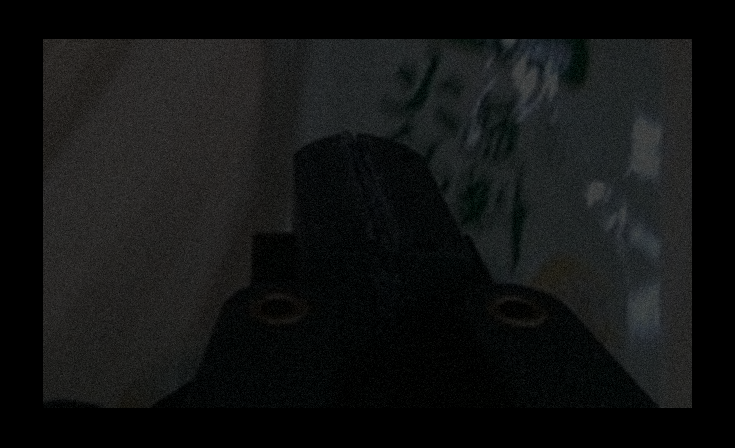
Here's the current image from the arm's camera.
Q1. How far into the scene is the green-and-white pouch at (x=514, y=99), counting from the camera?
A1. 208 mm

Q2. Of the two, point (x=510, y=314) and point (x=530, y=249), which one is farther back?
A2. point (x=530, y=249)

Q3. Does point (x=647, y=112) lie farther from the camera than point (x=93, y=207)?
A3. yep

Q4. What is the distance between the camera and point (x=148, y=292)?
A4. 166 mm

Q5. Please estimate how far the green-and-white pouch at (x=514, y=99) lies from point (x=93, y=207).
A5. 121 mm

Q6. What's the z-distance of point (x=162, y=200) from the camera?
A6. 175 mm

